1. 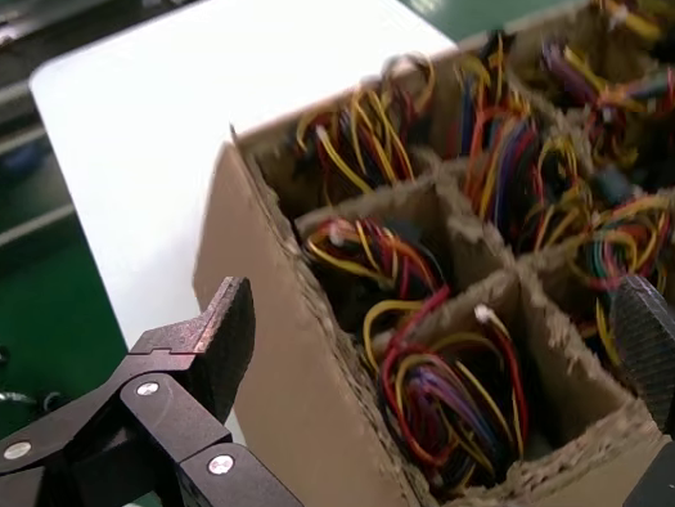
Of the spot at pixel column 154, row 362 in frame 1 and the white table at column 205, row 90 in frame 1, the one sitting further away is the white table at column 205, row 90 in frame 1.
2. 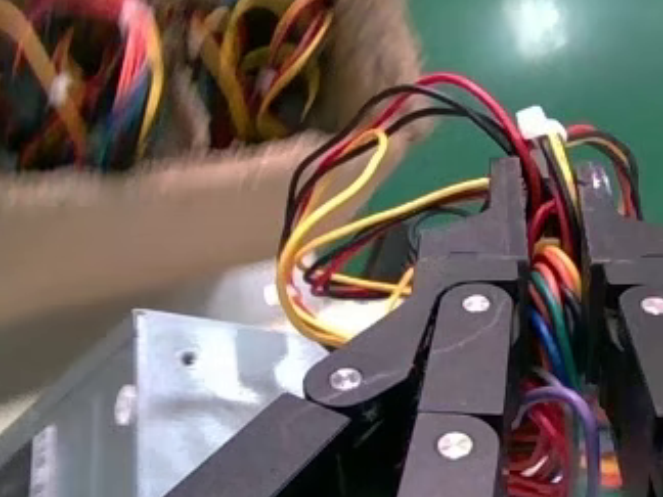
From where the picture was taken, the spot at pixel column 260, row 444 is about 94 millimeters away.
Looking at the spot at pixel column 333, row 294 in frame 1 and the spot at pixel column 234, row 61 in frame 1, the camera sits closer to the spot at pixel column 333, row 294 in frame 1.
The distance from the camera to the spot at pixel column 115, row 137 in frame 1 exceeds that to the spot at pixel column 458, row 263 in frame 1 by 523 millimeters.
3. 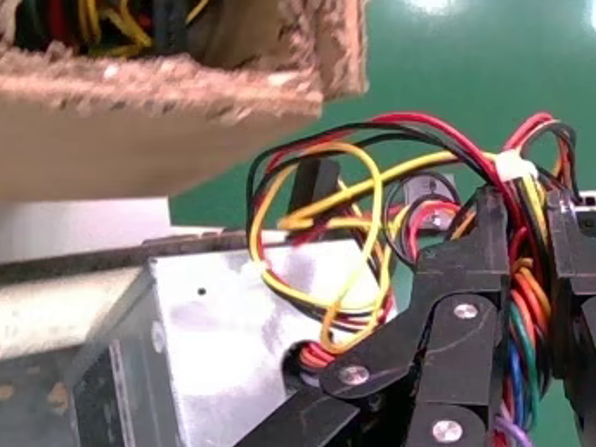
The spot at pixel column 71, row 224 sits 483 millimeters from the camera.
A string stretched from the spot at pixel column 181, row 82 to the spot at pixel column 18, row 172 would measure 76 millimeters.
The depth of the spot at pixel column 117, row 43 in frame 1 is 1020 millimeters.
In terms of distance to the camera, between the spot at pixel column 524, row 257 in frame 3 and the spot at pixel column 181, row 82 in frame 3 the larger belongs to the spot at pixel column 181, row 82 in frame 3.
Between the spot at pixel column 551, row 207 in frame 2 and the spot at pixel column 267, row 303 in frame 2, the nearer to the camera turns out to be the spot at pixel column 551, row 207 in frame 2.
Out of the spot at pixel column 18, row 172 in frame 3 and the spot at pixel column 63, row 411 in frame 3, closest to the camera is the spot at pixel column 18, row 172 in frame 3.
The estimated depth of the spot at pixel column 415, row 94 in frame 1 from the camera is 351 millimeters.
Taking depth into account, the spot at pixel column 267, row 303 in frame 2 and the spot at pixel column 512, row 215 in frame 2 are 337 millimeters apart.
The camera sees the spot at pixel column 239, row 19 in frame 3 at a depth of 313 millimeters.
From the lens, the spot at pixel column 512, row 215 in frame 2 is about 138 millimeters away.
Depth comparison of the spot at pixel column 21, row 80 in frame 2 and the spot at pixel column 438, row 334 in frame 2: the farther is the spot at pixel column 21, row 80 in frame 2.
